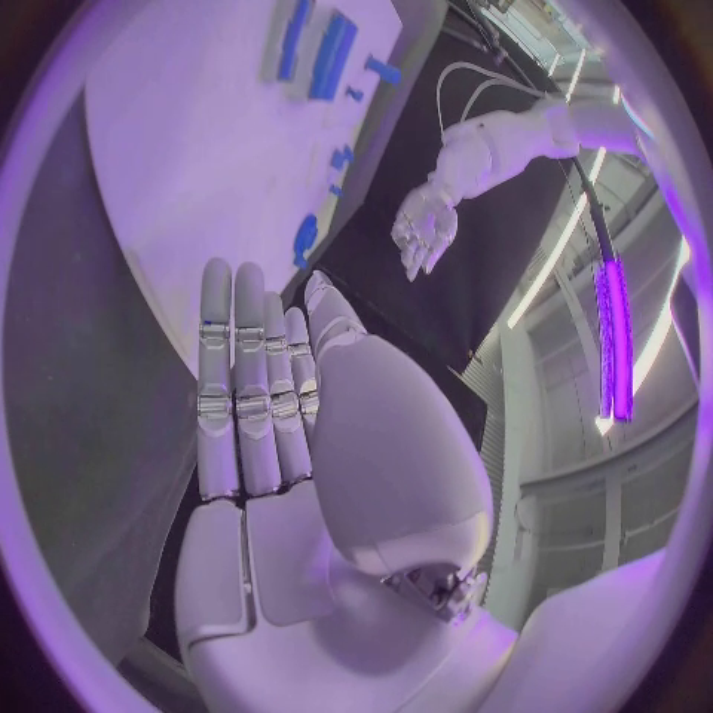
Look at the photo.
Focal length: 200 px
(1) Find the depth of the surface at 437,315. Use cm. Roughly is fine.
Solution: about 109 cm
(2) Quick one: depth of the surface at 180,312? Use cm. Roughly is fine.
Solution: about 13 cm
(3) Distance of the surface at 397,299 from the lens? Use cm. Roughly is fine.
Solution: about 107 cm
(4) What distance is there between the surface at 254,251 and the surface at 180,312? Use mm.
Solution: about 103 mm
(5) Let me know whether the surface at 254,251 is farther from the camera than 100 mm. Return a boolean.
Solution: true
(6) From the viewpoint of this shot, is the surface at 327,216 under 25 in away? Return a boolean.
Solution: true
